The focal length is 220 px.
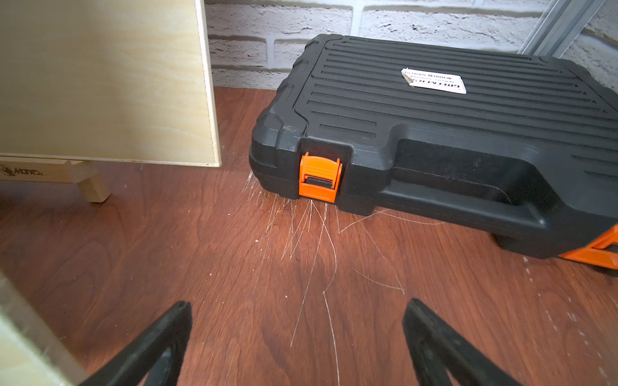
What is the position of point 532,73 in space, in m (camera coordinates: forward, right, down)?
(0.260, 0.281, -0.131)

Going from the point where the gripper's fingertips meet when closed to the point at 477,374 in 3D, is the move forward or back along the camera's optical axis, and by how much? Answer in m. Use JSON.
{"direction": "back", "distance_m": 0.037}

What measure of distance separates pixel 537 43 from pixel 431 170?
0.321 meters

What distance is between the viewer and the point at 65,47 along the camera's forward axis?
16.8 centimetres

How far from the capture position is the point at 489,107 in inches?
8.45

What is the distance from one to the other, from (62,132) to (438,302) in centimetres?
35.9

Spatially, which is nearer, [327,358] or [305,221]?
[327,358]

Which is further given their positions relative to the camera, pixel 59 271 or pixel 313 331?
pixel 59 271

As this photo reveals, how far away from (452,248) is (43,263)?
37.7cm

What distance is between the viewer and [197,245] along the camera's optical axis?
206mm

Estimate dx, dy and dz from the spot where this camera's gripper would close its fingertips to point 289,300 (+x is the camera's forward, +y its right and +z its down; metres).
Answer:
(0.081, -0.008, 0.033)

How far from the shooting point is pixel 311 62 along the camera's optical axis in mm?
272

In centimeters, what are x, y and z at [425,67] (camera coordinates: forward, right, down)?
(26.8, 15.6, -14.2)

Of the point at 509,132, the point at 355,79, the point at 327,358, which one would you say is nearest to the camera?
the point at 327,358

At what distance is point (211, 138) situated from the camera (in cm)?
19.0

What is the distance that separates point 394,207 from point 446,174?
61 mm

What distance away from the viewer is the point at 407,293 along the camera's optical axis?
0.590 ft

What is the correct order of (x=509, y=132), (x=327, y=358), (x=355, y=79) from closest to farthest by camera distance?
1. (x=327, y=358)
2. (x=509, y=132)
3. (x=355, y=79)

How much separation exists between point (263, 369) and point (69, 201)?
0.268m

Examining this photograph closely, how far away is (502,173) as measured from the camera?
0.190 metres

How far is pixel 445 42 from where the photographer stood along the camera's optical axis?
0.339 metres

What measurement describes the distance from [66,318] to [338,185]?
241 millimetres

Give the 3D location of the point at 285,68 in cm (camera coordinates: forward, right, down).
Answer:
(39.2, -2.6, -20.6)

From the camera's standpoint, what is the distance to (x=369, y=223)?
0.220 meters

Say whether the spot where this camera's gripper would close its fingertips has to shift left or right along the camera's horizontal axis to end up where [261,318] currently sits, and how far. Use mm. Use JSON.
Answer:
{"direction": "left", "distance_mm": 30}

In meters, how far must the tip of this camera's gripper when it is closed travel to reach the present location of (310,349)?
0.084
